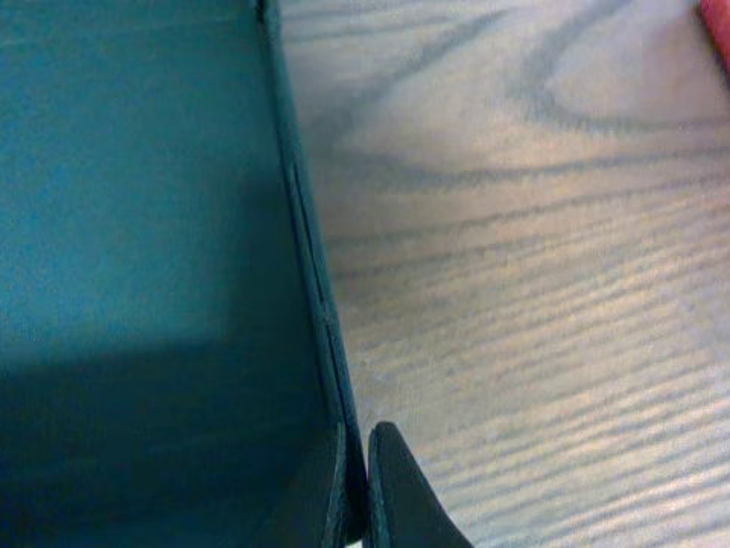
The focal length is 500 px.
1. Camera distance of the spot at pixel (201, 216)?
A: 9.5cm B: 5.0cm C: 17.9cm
C
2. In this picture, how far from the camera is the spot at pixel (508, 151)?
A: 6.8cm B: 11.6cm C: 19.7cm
C
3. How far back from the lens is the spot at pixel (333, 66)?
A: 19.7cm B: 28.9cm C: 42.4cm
A
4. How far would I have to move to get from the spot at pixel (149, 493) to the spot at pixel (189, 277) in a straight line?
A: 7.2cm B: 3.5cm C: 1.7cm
A
